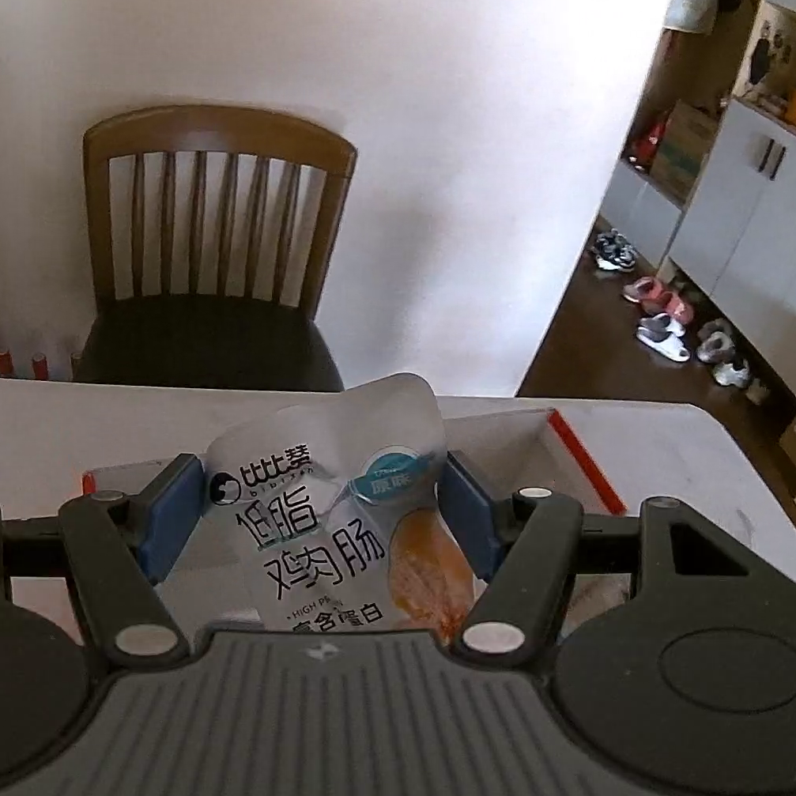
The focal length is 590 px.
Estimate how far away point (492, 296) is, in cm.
129.3
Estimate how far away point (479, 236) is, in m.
1.185
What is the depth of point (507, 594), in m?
0.069
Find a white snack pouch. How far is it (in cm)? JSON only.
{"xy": [325, 494], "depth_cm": 13.3}
